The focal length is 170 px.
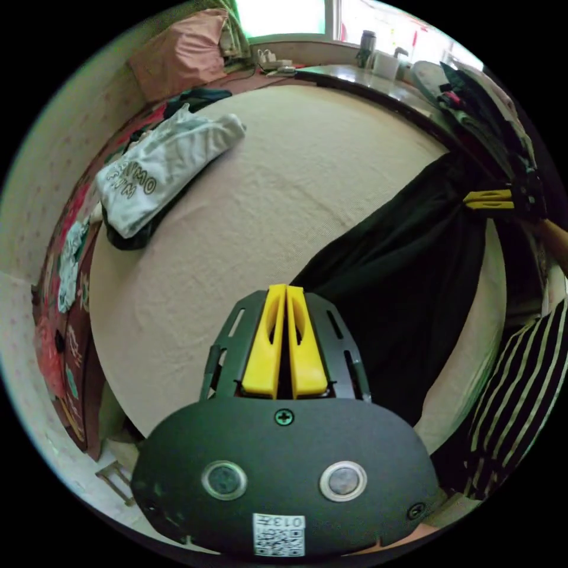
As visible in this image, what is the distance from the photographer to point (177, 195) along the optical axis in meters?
0.279

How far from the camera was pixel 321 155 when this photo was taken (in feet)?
0.916

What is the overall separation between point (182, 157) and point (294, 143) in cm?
24.3

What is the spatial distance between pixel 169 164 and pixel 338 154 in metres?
0.355

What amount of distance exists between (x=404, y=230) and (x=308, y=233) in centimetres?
16.7

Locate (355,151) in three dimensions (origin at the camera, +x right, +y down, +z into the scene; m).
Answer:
(0.155, -0.309, 0.279)

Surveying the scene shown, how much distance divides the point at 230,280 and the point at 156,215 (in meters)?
0.219

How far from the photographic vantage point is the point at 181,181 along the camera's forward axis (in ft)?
0.820

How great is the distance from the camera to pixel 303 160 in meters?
0.279

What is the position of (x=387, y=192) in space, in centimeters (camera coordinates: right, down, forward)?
(19.8, -19.0, 26.0)

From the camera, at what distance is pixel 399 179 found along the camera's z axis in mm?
265

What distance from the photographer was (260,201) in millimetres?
268

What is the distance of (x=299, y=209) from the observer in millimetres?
262

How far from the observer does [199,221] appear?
0.268 metres

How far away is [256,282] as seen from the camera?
0.247 metres

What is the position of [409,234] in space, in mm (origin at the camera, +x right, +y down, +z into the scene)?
(210, -93, 228)

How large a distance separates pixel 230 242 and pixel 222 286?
2.94 inches

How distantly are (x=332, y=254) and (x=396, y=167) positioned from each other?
30.3 centimetres
